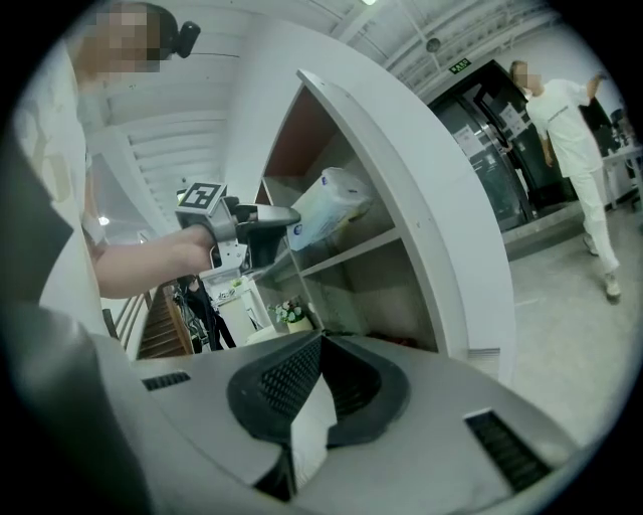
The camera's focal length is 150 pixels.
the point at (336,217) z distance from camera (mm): 207
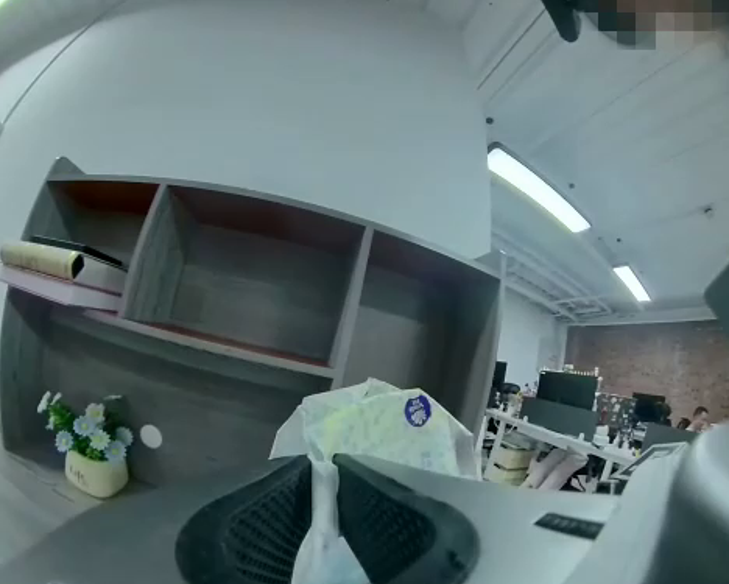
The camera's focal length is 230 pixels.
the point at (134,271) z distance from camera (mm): 232
